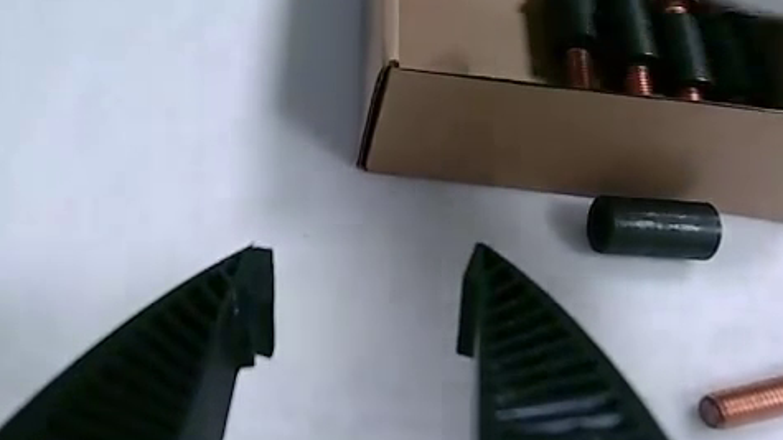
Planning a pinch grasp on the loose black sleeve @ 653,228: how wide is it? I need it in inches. That'd be about 0.7 in.
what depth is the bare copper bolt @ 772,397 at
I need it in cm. Roughly 20.8 cm.
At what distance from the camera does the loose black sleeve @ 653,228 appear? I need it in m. 0.227 m.
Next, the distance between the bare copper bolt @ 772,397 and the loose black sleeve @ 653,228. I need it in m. roughly 0.055 m
